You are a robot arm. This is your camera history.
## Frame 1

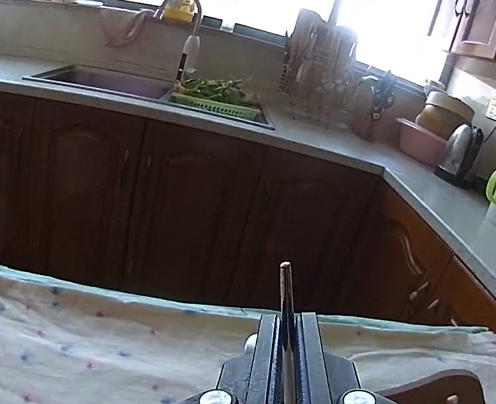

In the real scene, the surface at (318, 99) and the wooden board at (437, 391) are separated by 1.39m, point to point.
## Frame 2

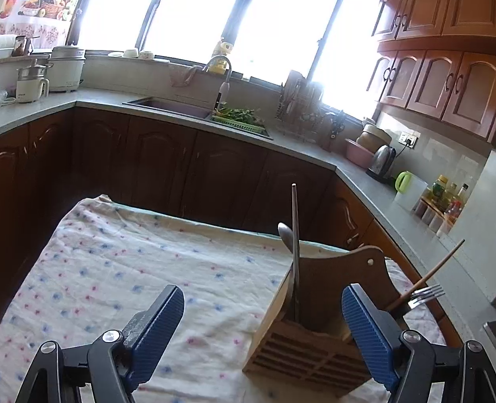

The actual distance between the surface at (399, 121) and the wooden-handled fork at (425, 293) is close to 1.74m.
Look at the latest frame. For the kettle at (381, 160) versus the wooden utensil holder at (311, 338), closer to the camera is the wooden utensil holder.
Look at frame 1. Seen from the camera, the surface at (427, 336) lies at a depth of 0.46m.
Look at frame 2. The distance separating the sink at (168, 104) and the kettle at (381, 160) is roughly 1.35m.
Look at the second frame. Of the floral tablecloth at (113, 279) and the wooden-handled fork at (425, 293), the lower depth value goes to the wooden-handled fork.
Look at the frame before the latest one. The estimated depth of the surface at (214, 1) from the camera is 1.53m.
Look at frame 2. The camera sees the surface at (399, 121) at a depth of 1.50m.
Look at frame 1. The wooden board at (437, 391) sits 0.15m from the camera.
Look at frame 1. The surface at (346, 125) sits 1.51m from the camera.
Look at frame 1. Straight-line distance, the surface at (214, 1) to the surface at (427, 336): 1.53m.
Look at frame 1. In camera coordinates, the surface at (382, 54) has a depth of 1.71m.
